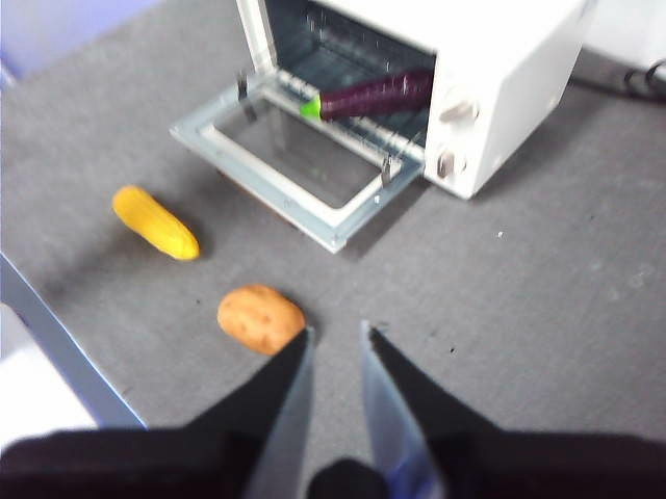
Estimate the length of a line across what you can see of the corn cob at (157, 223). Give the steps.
True size ≈ 4.1 cm
Edge pixels: (145, 239), (168, 211)
Size in pixels = √((168 - 145)² + (239 - 211)²) = 36 px
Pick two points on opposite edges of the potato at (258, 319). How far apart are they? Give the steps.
True size ≈ 6.2 cm
Edge pixels: (242, 344), (278, 291)
Size in pixels = √((278 - 242)² + (344 - 291)²) = 64 px
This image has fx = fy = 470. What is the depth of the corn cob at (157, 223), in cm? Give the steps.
Depth = focal length × true size / size in pixels = 470 × 4.1 / 36 = 53.5 cm
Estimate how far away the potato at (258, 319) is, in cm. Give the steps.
Depth = focal length × true size / size in pixels = 470 × 6.2 / 64 = 45.5 cm
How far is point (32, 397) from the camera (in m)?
0.475
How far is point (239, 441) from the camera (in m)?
0.060
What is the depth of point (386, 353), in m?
0.109
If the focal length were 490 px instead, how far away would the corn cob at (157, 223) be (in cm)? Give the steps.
Depth = focal length × true size / size in pixels = 490 × 4.1 / 36 = 55.8 cm
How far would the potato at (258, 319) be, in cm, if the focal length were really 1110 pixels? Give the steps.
Depth = focal length × true size / size in pixels = 1110 × 6.2 / 64 = 107.5 cm
